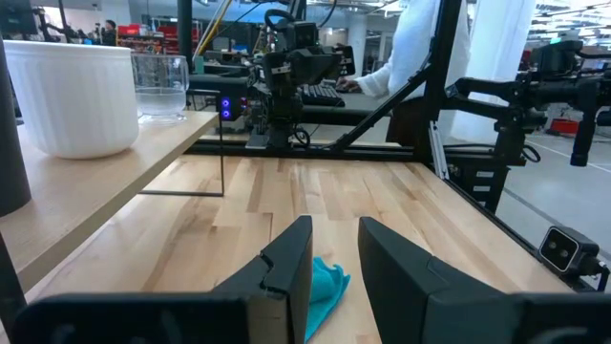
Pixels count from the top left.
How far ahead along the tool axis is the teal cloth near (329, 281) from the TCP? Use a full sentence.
Depth-wise, along the approach, the teal cloth lies in front of the fingers by 17.2 centimetres.
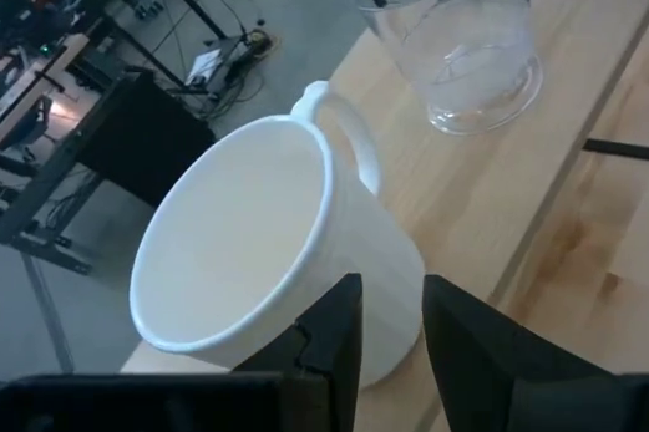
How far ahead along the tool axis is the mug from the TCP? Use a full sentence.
Depth-wise, along the approach, the mug lies in front of the fingers by 6.2 centimetres.
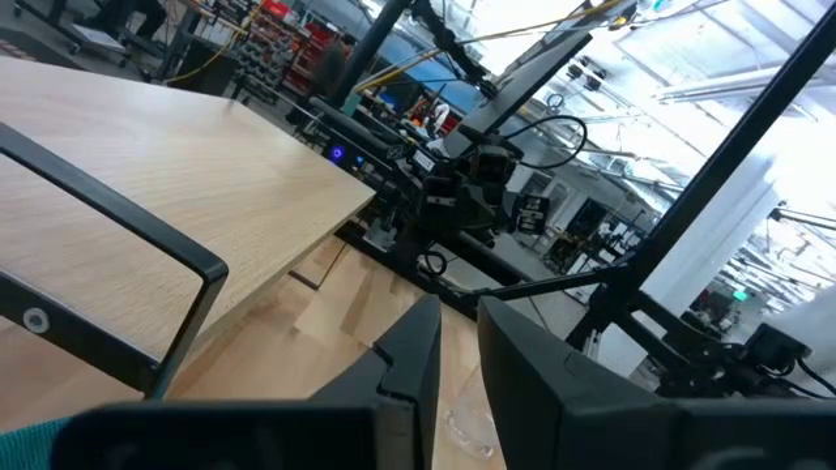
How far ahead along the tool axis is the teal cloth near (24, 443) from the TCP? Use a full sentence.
Depth-wise, along the approach, the teal cloth near (24, 443) lies in front of the fingers by 3.7 centimetres.
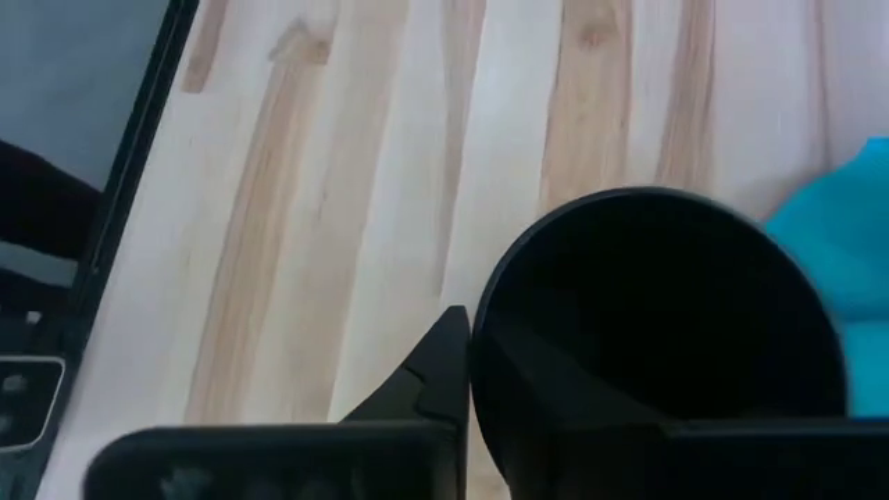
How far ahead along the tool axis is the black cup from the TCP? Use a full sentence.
Depth-wise, along the approach, the black cup lies in front of the fingers by 2.0 centimetres.
